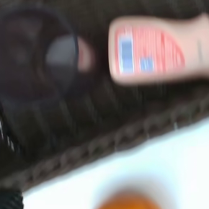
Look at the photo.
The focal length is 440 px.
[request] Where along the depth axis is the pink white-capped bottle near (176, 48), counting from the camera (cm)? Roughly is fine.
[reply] 33 cm
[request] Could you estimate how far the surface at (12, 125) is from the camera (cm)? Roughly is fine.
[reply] 41 cm
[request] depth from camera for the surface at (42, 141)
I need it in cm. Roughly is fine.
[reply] 41 cm
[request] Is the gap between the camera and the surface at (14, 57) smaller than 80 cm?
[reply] yes
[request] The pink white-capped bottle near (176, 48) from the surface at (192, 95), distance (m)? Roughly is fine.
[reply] 0.04 m
